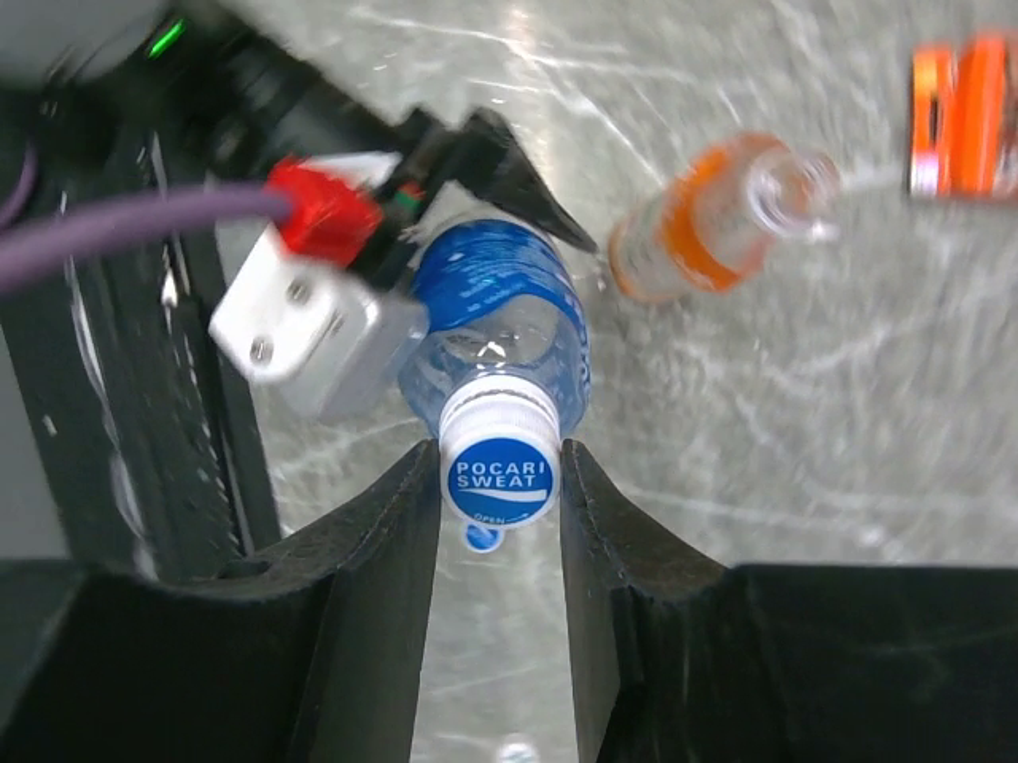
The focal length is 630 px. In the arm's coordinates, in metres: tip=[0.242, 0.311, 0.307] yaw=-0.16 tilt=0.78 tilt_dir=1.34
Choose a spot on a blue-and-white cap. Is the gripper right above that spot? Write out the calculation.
Blue-and-white cap: at (500, 441)
Spot straight below the gripper: (498, 455)
Error right in the image ≈ 0.000 m
Error up in the image ≈ 0.005 m
Image right, in the arm's axes = (cos(yaw), sin(yaw)) = (cos(-0.16), sin(-0.16)) = (0.987, -0.159)
Image up, in the arm's axes = (-sin(yaw), cos(yaw)) = (0.159, 0.987)
Move = error right × image right + error up × image up = 0.000 × (0.987, -0.159) + 0.005 × (0.159, 0.987) = (0.001, 0.005) m
Target = tip + move = (0.242, 0.311) + (0.001, 0.005) = (0.243, 0.316) m
Length of the move = √(0.001² + 0.005²) = 0.005 m
Lined up (within 0.02 m)? 0.005 < 0.02, so yes
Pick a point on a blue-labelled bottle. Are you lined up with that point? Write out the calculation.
Blue-labelled bottle: at (497, 380)
Spot straight below the gripper: (498, 455)
Error right in the image ≈ 0.000 m
Error up in the image ≈ 0.017 m
Image right, in the arm's axes = (cos(yaw), sin(yaw)) = (cos(-0.16), sin(-0.16)) = (0.987, -0.159)
Image up, in the arm's axes = (-sin(yaw), cos(yaw)) = (0.159, 0.987)
Move = error right × image right + error up × image up = 0.000 × (0.987, -0.159) + 0.017 × (0.159, 0.987) = (0.003, 0.017) m
Target = tip + move = (0.242, 0.311) + (0.003, 0.017) = (0.245, 0.328) m
Length of the move = √(0.003² + 0.017²) = 0.017 m
Lined up (within 0.02 m)? 0.017 < 0.02, so yes
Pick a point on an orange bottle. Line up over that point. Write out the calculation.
Orange bottle: at (751, 194)
Spot straight below the gripper: (498, 455)
Error right in the image ≈ 0.096 m
Error up in the image ≈ 0.078 m
Image right, in the arm's axes = (cos(yaw), sin(yaw)) = (cos(-0.16), sin(-0.16)) = (0.987, -0.159)
Image up, in the arm's axes = (-sin(yaw), cos(yaw)) = (0.159, 0.987)
Move = error right × image right + error up × image up = 0.096 × (0.987, -0.159) + 0.078 × (0.159, 0.987) = (0.107, 0.062) m
Target = tip + move = (0.242, 0.311) + (0.107, 0.062) = (0.349, 0.373) m
Length of the move = √(0.107² + 0.062²) = 0.124 m
Lined up to begin with (within 0.02 m)? 0.124 ≥ 0.02, so no
